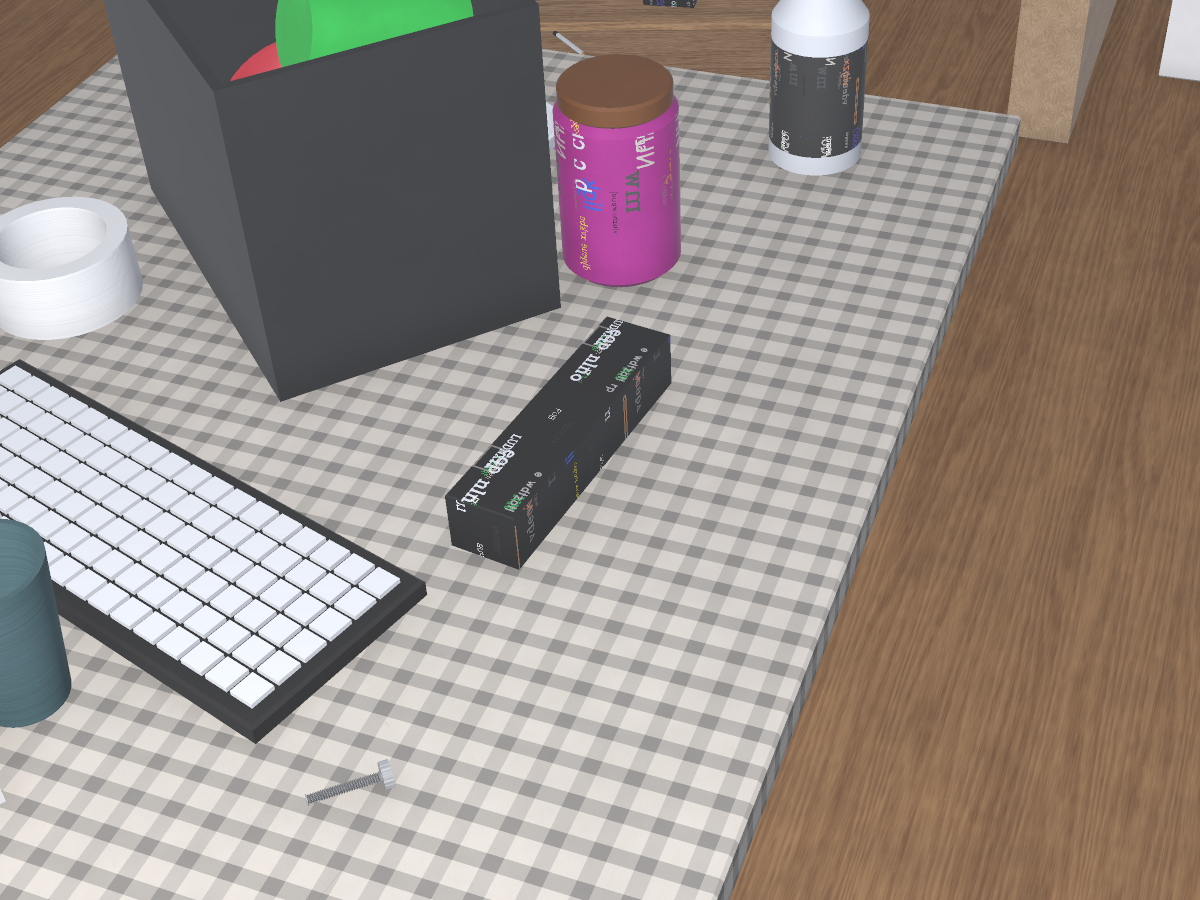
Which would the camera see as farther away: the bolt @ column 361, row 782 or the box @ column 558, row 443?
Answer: The box
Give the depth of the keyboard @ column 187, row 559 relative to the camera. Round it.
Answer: 94 centimetres
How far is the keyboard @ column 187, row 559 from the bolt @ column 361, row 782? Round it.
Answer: 19 centimetres
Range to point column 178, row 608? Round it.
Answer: 91 centimetres
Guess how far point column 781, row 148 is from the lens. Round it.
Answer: 125 centimetres
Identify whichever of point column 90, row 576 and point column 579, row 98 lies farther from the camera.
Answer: Point column 579, row 98
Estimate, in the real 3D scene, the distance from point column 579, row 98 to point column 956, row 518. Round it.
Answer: 120 centimetres
